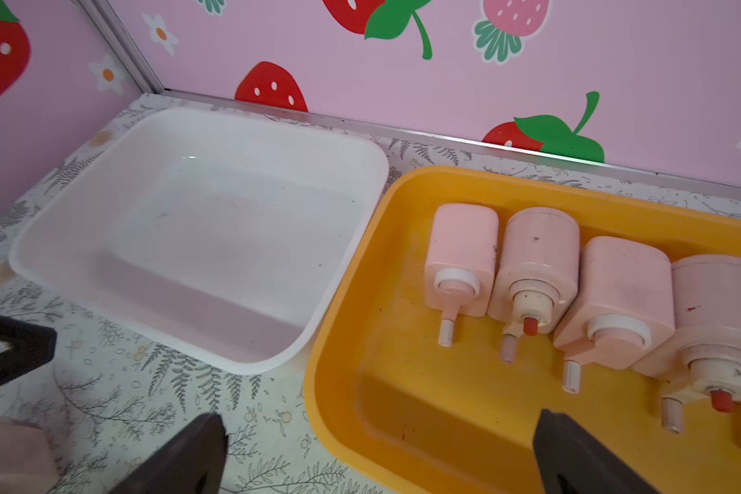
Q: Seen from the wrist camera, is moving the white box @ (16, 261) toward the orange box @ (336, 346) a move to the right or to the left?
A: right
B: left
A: A
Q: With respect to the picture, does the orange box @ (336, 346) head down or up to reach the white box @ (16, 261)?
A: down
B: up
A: B
